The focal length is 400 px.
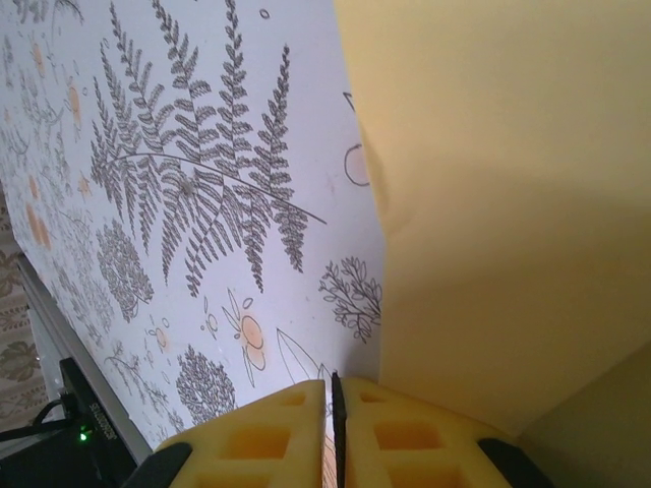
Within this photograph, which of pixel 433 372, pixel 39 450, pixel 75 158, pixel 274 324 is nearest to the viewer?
pixel 433 372

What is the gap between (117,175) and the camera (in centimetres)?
17.1

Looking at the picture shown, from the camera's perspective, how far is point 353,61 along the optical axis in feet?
0.232

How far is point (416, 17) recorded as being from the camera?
0.061m

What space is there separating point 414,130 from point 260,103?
0.043 metres

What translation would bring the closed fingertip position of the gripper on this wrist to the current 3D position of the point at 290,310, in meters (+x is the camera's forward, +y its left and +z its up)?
(0.010, 0.011, 0.018)

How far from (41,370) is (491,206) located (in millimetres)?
720

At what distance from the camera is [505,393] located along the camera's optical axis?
6.6 centimetres

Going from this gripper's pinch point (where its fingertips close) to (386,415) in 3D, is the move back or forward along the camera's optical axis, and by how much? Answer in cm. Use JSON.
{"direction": "back", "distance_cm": 2.2}

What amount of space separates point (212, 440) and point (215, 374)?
0.288 feet

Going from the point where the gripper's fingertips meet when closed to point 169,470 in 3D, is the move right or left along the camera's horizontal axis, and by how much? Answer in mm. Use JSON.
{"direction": "left", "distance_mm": 24}

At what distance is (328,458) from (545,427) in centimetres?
6.2

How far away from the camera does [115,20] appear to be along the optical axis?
0.137 meters

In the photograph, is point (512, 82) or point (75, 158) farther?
point (75, 158)

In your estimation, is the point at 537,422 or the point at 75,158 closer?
the point at 537,422

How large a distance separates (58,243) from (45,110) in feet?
0.349

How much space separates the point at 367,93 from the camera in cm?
7.0

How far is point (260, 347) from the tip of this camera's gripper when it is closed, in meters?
0.033

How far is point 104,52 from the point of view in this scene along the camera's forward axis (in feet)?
0.495

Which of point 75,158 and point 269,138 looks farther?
point 75,158

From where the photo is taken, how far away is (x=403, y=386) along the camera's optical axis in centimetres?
8.1

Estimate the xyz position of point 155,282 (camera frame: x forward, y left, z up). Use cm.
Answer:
(16.8, 7.4, -1.6)

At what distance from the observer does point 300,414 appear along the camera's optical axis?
2.80 inches

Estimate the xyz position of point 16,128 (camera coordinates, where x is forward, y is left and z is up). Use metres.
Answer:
(0.308, 0.245, 0.090)

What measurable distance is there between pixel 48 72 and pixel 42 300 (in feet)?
1.051

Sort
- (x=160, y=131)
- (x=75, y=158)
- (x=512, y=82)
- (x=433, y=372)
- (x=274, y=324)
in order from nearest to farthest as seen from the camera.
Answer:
1. (x=512, y=82)
2. (x=433, y=372)
3. (x=274, y=324)
4. (x=160, y=131)
5. (x=75, y=158)

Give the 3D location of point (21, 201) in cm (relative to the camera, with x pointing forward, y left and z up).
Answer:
(37.0, 28.9, 3.9)
